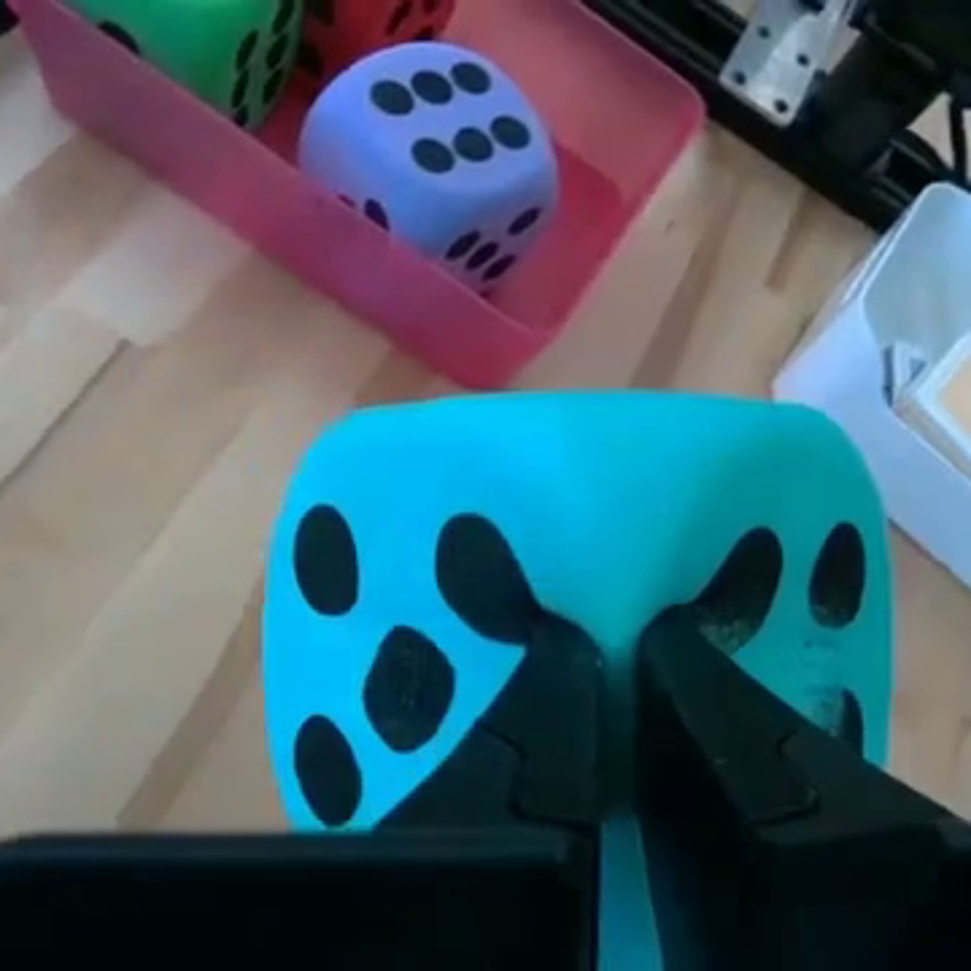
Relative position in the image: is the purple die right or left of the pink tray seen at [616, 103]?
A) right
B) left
B)

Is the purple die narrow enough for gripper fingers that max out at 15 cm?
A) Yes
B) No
A)

